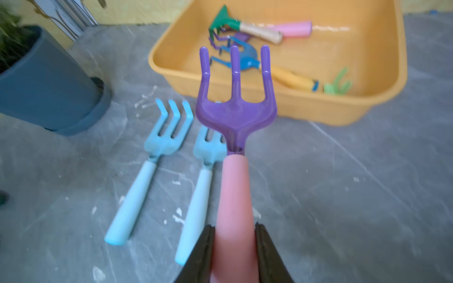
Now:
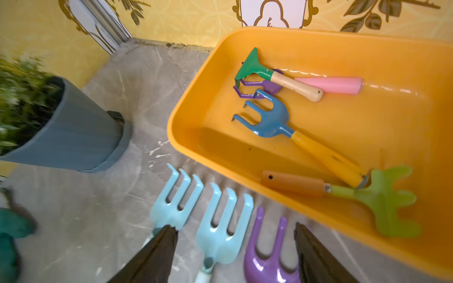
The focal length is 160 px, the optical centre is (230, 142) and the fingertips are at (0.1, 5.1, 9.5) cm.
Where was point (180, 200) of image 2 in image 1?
[172, 132]
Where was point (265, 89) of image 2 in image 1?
[236, 39]
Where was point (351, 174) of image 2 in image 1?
[306, 83]
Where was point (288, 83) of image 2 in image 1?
[254, 29]
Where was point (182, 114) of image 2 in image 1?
[163, 52]
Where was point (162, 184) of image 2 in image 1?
[152, 125]
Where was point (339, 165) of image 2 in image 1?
[297, 78]
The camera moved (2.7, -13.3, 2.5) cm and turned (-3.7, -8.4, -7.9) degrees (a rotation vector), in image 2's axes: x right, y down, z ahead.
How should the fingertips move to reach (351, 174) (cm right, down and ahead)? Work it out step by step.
Match in image 1: (306, 83)
Lens distortion: small
Corrected for the turn = (306, 83) rotated by (3.7, 8.4, 7.9) degrees = (349, 79)
Shift in y = 79 - 174 = -95 px
Pixels from centre = 79 - 142 = -63 px
Depth = (focal length * move down - pixels from centre * move ahead) / shift = (160 * (-13.3) - (-63) * 2.5) / (-95) = (-2128 - (-157.5)) / (-95) = -1970.5 / (-95) = 20.7 cm
Right of the camera: about 15.7 cm
Down from the camera: about 3.9 cm
Offset = (right, down, depth) - fingertips = (15.7, 3.9, 20.7) - (0.1, 5.1, 9.5) = (15.6, -1.2, 11.2) cm
Between the fingers? no
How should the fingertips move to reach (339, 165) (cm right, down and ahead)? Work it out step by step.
Match in image 1: (297, 78)
Lens distortion: small
Corrected for the turn = (297, 78) rotated by (3.7, 8.4, 7.9) degrees = (339, 73)
Shift in y = 73 - 165 = -92 px
Pixels from centre = 73 - 142 = -69 px
Depth = (focal length * move down - pixels from centre * move ahead) / shift = (160 * (-13.3) - (-69) * 2.5) / (-92) = (-2128 - (-172.5)) / (-92) = -1955.5 / (-92) = 21.3 cm
Right of the camera: about 14.5 cm
Down from the camera: about 2.8 cm
Offset = (right, down, depth) - fingertips = (14.5, 2.8, 21.3) - (0.1, 5.1, 9.5) = (14.4, -2.3, 11.8) cm
Between the fingers? no
